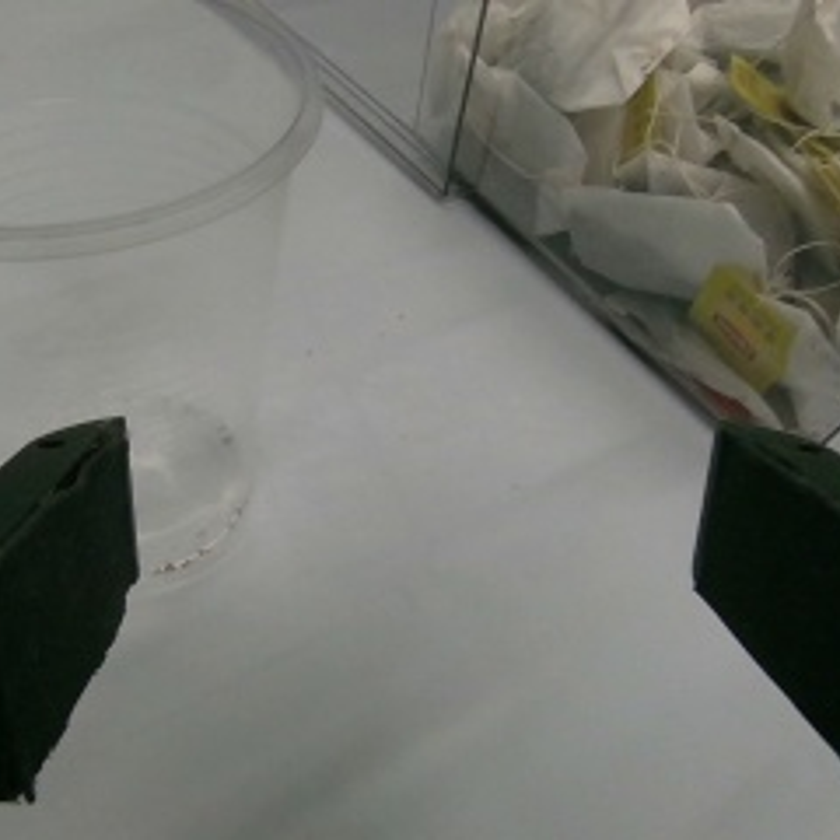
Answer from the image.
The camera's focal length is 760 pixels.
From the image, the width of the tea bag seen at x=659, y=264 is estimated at 2.5 cm.
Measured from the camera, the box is 16.8 cm away.
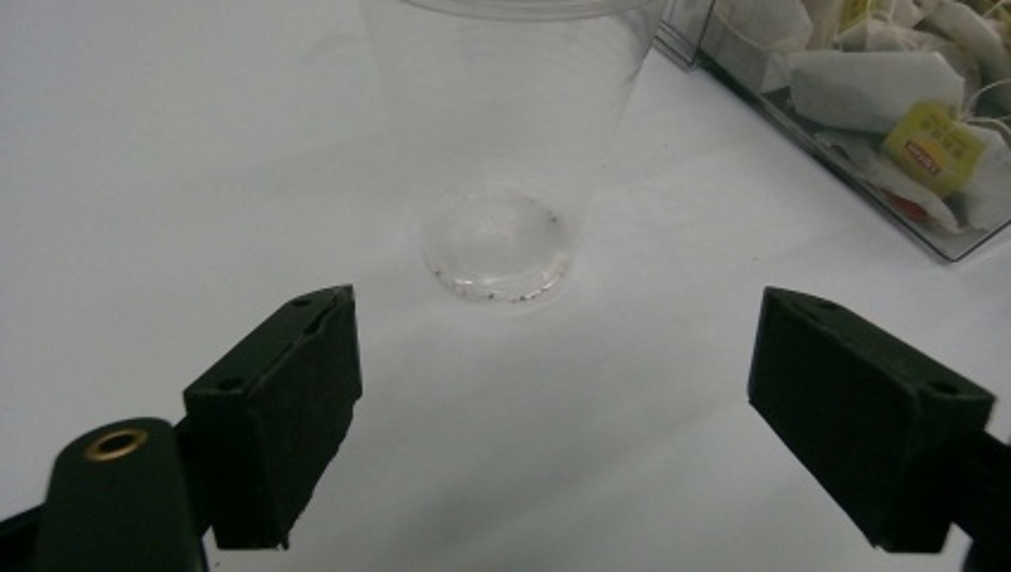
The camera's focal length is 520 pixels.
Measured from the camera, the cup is 8.7 cm away.
